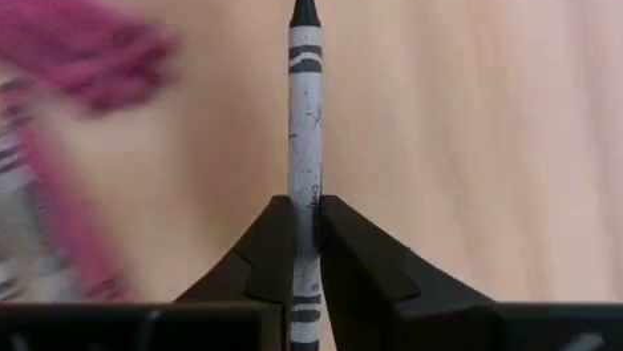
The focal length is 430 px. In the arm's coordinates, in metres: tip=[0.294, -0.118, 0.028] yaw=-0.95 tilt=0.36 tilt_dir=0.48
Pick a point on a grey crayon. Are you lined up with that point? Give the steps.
Grey crayon: pixel (304, 136)
Where the gripper would land: (296, 192)
Offset right in the picture ≈ -0.003 m
Offset up in the picture ≈ 0.020 m
Picture right, in the arm's axes = (cos(yaw), sin(yaw)) = (cos(-0.95), sin(-0.95)) = (0.582, -0.813)
Picture up, in the arm's axes = (-sin(yaw), cos(yaw)) = (0.813, 0.582)
Move = offset right * picture right + offset up * picture up = -0.003 * (0.582, -0.813) + 0.020 * (0.813, 0.582) = (0.015, 0.014) m
Goal = tip + move = (0.294, -0.118) + (0.015, 0.014) = (0.309, -0.104) m
Distance to move = sqrt(0.015^2 + 0.014^2) = 0.021 m
Lined up (within 0.02 m)? 0.021 >= 0.02, so no
